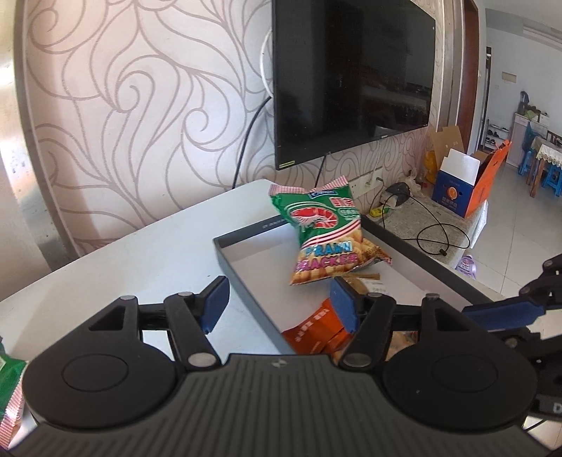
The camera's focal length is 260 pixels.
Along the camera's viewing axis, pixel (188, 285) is 27.6 cm out.
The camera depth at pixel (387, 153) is 104.1 cm.
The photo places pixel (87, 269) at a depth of 28.9 cm.
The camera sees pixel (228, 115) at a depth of 51.7 cm.
